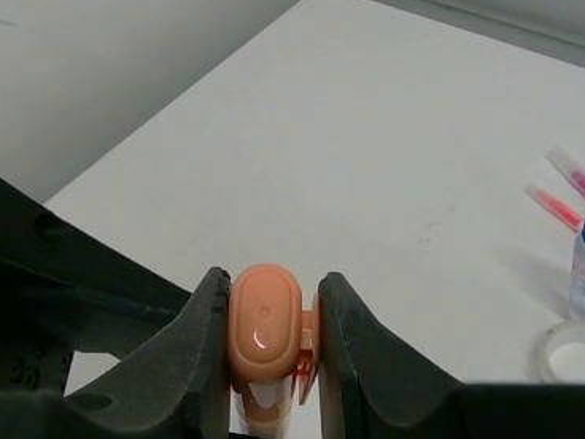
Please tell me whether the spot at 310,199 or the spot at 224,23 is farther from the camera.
spot at 224,23

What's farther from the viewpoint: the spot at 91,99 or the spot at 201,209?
spot at 91,99

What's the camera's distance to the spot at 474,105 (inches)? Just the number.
22.3

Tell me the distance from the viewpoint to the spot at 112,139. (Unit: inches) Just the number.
30.8

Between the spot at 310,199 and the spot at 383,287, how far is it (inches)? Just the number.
4.5

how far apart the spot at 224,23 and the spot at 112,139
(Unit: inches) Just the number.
8.3

